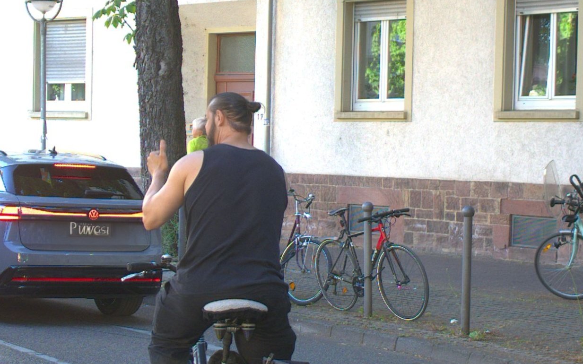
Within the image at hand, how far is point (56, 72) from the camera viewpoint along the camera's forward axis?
23538 millimetres

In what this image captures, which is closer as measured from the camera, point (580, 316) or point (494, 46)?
point (580, 316)

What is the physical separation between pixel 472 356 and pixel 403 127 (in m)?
9.86

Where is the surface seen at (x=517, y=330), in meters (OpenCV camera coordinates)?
(1.89, 1.23, 13.65)

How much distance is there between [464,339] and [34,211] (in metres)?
3.75

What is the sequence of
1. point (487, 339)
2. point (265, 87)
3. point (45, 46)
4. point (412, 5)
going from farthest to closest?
point (45, 46)
point (265, 87)
point (412, 5)
point (487, 339)

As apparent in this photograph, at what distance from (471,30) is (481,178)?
1.90 metres

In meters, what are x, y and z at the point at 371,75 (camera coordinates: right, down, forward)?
(1.12, -1.48, 22.69)

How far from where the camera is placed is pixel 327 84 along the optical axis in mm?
23043

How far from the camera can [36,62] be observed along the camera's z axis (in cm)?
2743

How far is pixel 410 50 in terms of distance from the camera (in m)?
26.2

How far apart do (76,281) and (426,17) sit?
360 inches

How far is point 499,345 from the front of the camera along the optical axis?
41.8 feet

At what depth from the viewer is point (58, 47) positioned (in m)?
23.5

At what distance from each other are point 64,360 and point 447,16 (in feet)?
36.0

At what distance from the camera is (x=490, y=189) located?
2069cm

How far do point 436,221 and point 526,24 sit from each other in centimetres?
287

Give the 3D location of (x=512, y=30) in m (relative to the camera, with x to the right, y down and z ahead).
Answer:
(2.77, -1.88, 20.41)

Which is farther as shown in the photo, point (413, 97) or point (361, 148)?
point (413, 97)

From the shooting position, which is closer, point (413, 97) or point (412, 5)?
point (412, 5)

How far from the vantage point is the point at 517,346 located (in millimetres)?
12699

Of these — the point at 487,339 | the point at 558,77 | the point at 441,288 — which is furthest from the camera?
the point at 558,77

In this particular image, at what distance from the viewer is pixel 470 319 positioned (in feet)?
47.4
